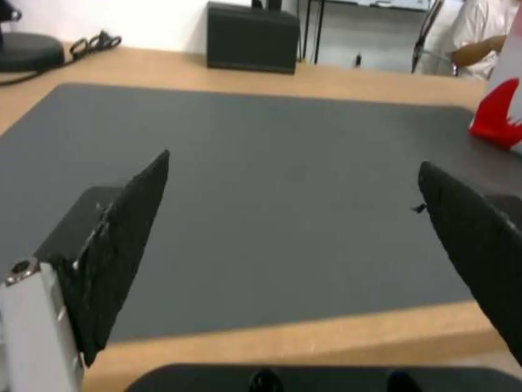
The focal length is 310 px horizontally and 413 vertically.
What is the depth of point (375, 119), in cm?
52.6
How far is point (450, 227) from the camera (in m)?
0.10
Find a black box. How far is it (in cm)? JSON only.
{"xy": [247, 38], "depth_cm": 65.1}
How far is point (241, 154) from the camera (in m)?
0.38
